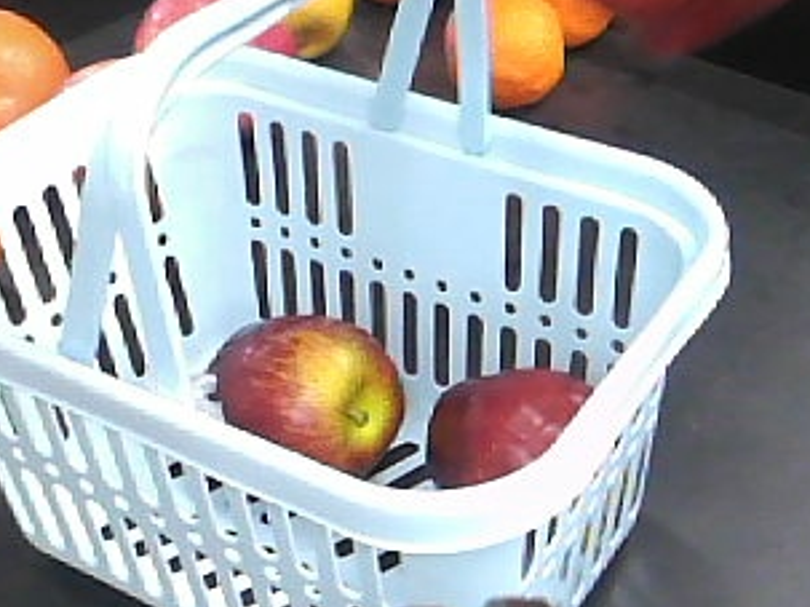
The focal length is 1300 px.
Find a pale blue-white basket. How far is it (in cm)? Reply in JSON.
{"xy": [49, 423], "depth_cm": 44.5}
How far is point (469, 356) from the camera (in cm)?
59.3
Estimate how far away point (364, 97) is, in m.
0.53
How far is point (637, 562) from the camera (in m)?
0.53
